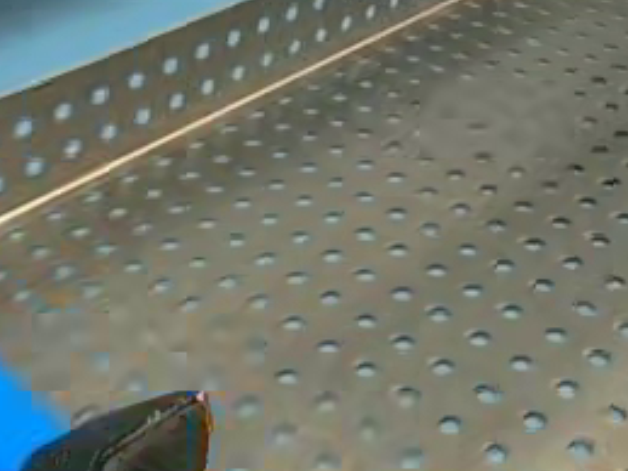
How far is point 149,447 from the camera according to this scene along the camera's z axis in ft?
0.293

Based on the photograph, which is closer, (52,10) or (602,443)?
(602,443)

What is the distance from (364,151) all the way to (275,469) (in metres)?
0.145

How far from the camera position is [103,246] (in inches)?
12.29

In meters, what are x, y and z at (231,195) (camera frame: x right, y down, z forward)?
(-0.027, -0.013, 0.329)

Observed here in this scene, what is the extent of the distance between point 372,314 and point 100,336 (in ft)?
0.252

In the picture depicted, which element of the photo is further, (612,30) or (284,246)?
(612,30)

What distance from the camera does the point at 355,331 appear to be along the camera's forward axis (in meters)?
0.269

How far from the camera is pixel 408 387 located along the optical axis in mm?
250

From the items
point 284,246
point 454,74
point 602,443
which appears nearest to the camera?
point 602,443

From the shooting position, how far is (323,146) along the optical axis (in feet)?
1.147

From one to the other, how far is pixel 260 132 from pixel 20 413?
0.202 meters

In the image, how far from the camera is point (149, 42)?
0.344m

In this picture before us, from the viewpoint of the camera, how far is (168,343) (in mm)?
272

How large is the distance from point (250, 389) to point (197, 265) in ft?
0.191

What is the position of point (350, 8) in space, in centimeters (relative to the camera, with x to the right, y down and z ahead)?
(1.6, -9.3, 40.0)

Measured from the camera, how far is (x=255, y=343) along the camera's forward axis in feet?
0.883

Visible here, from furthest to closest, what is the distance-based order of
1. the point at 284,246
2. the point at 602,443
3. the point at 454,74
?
the point at 454,74
the point at 284,246
the point at 602,443

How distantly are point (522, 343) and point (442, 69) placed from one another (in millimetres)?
164

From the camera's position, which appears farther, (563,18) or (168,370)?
(563,18)

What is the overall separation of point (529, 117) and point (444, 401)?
0.150 meters

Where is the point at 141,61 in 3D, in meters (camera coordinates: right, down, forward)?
(-0.059, -0.060, 0.345)

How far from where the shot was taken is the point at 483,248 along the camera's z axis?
0.297 metres
